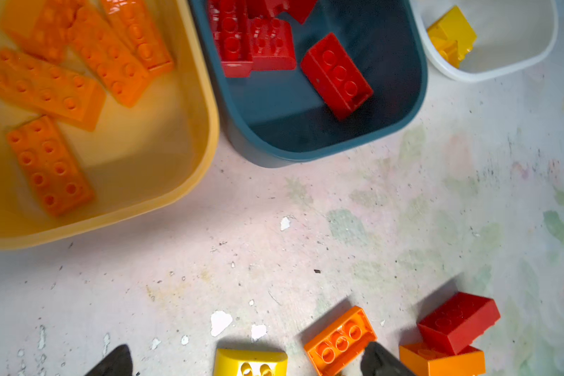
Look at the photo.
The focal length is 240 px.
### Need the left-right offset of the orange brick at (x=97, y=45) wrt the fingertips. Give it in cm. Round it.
Around 11 cm left.

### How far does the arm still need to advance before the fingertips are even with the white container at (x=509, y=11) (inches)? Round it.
Close to 9 in.

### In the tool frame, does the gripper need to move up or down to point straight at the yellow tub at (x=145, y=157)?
The gripper should go up.

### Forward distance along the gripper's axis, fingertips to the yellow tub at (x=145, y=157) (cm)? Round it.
It's 14 cm.

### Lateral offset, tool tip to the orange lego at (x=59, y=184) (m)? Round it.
Approximately 0.14 m left.

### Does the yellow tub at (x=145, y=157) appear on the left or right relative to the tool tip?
Pretty sure it's left.

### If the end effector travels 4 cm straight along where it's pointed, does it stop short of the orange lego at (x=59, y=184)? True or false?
True

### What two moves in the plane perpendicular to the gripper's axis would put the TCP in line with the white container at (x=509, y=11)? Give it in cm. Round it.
Go 26 cm right and 15 cm up.

